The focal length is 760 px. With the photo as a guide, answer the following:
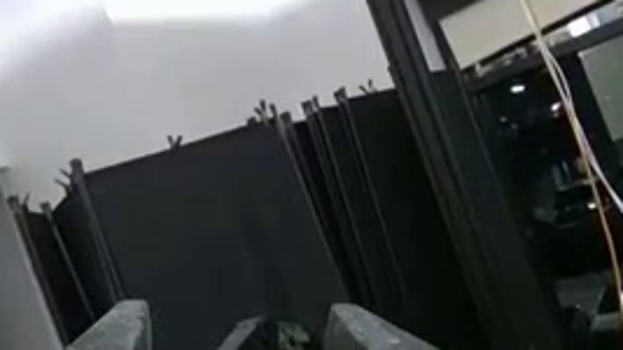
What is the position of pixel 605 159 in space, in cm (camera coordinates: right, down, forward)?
(132.7, -6.5, 378.2)

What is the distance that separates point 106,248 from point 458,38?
214.1cm

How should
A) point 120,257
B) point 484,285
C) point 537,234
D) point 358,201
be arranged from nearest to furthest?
point 484,285 < point 120,257 < point 358,201 < point 537,234

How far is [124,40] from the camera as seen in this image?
338.1 centimetres

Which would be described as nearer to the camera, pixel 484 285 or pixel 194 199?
pixel 484 285

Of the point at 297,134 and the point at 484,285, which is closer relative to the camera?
the point at 484,285

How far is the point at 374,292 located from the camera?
3.088 m

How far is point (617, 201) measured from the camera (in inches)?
145.28

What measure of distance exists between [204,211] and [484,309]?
1881 millimetres

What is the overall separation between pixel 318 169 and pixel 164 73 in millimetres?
872

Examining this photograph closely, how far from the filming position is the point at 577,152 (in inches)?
147.68

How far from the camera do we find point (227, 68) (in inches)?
138.72

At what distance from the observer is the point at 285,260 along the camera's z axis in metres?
2.875

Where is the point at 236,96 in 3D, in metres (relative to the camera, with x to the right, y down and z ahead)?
(-0.356, -0.358, 3.489)

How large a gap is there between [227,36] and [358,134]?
2.776 feet

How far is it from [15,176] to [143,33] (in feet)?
3.413

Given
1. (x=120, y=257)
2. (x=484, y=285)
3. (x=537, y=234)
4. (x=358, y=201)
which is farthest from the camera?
(x=537, y=234)

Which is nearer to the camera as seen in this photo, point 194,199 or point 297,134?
point 194,199

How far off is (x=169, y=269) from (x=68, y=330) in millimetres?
550

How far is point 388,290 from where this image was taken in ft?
10.171

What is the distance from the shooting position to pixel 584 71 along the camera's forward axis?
3808 mm

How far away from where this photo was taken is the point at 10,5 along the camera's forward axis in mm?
3656

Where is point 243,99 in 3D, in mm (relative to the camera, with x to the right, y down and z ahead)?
(-324, -347, 3496)
